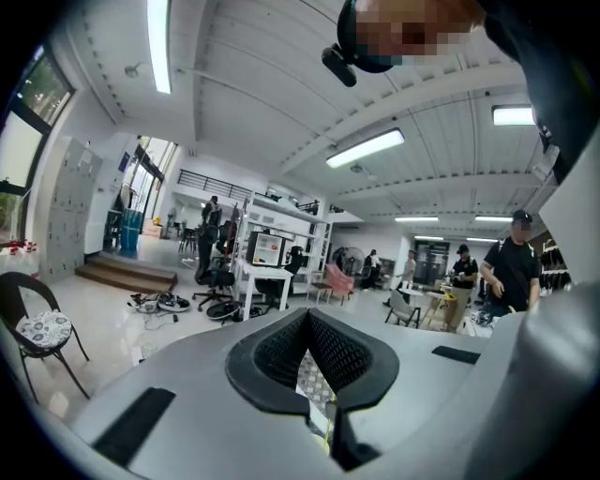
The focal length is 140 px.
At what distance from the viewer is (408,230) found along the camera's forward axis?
4827 millimetres

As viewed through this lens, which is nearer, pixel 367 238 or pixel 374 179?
pixel 374 179

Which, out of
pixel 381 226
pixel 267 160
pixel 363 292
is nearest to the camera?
pixel 267 160

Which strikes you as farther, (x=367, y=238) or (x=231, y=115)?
(x=367, y=238)

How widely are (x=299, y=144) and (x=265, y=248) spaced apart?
5.965ft

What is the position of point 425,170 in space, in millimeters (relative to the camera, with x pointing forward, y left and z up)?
(1865, -2121, 1200)

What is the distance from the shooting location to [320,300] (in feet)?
9.76

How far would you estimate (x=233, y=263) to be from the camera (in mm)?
2451

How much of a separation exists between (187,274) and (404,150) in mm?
4308

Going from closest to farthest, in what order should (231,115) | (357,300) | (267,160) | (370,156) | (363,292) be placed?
(231,115) → (370,156) → (267,160) → (357,300) → (363,292)

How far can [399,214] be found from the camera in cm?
415.1

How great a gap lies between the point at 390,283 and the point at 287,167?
514.5 cm

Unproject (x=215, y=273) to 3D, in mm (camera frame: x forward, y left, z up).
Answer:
(1726, 1198, -469)

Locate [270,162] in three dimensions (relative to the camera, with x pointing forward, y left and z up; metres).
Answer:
(2.873, 0.721, 1.693)

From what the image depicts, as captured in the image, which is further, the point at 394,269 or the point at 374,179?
the point at 394,269

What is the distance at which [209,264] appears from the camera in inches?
76.77

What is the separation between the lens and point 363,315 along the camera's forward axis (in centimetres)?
252.1

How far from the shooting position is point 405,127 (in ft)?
4.17

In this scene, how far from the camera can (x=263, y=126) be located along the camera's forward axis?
1.79 m

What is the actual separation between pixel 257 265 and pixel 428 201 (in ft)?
13.37

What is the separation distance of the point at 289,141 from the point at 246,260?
2.05 meters

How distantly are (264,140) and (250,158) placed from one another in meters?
0.71

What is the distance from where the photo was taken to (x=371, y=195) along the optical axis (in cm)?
313.5
